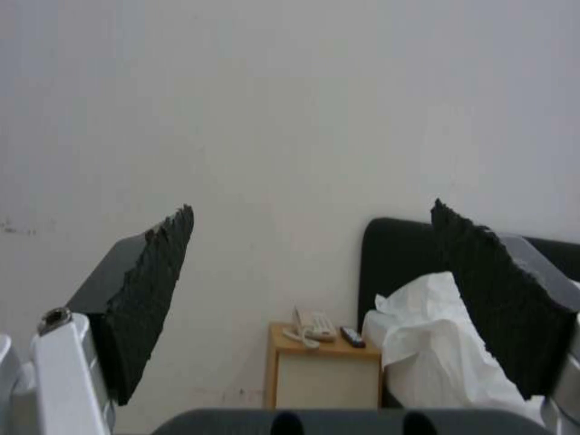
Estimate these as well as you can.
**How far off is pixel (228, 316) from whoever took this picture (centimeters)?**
127.7 cm

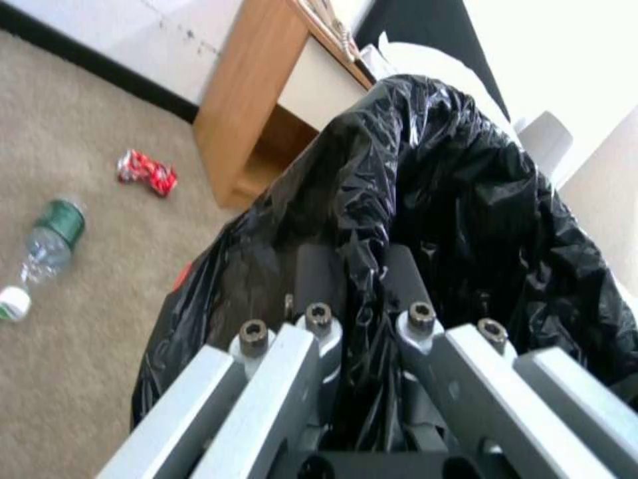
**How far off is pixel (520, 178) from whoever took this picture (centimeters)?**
18.7 cm

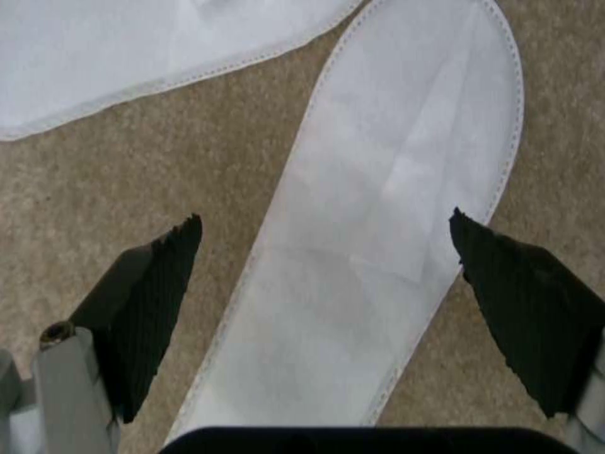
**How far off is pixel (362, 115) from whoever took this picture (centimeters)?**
17.8 cm

